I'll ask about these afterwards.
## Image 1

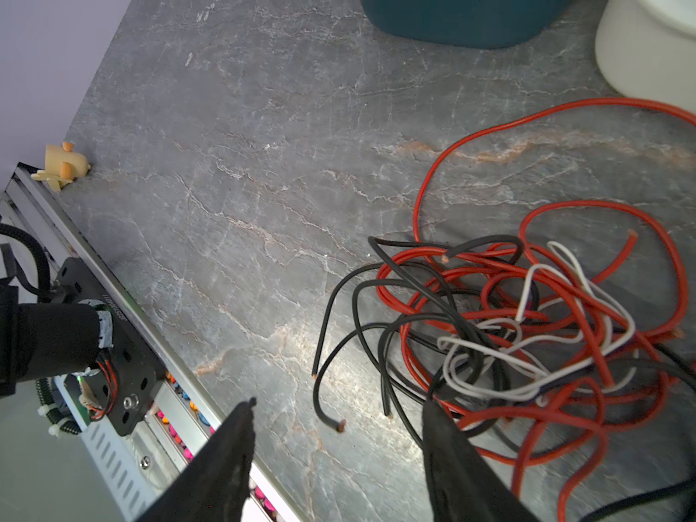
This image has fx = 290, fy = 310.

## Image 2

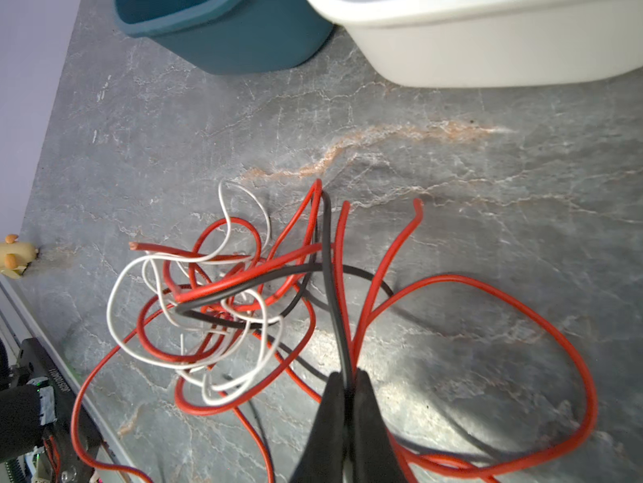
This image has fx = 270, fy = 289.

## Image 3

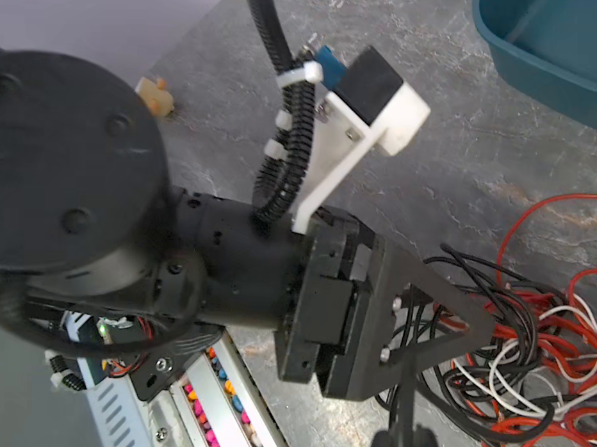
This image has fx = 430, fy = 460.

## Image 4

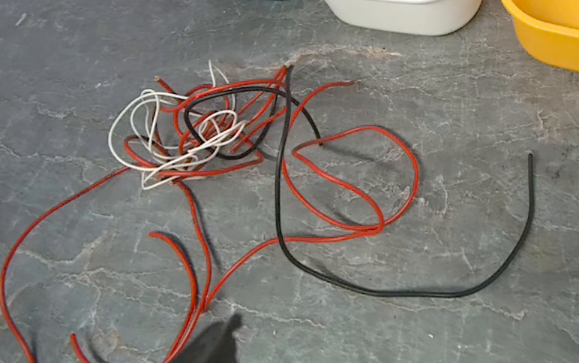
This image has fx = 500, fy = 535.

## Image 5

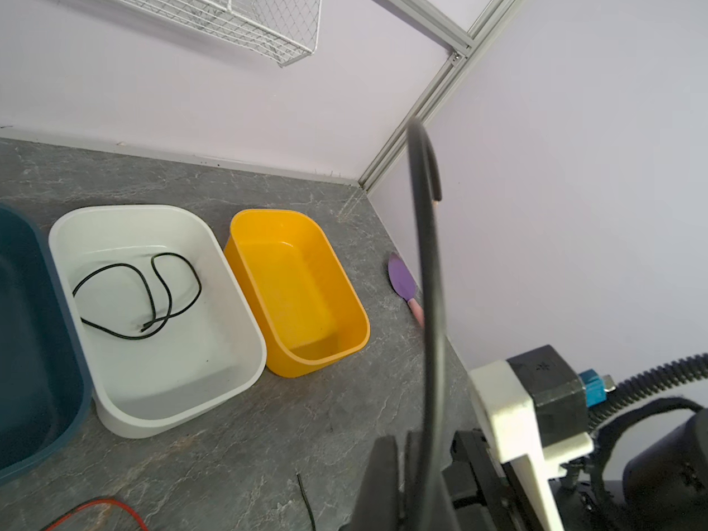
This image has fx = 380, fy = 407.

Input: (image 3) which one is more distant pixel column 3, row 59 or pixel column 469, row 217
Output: Pixel column 469, row 217.
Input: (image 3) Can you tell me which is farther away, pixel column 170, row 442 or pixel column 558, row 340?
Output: Pixel column 170, row 442.
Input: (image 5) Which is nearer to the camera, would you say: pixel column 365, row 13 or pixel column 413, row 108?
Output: Pixel column 365, row 13.
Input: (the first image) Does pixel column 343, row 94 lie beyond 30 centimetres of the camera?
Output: Nope.
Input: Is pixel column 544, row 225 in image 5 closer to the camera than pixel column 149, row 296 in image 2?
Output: Nope.
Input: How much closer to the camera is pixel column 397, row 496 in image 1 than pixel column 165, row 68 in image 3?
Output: 39.5 centimetres.
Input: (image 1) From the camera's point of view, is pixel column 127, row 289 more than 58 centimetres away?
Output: Nope.
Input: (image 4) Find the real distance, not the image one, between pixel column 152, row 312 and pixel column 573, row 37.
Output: 34.2 centimetres.
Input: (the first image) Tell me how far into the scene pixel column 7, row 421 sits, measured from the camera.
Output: 33.5 centimetres.
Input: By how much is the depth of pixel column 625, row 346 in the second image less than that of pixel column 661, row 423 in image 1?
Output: 5.9 centimetres.
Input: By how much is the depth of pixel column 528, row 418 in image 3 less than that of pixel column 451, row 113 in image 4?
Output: 13.7 centimetres.
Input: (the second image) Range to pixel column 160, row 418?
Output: 23.7 centimetres.
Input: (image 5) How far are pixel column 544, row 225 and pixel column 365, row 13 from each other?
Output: 48.5 centimetres.
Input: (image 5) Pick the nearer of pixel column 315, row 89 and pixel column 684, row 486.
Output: Pixel column 684, row 486.
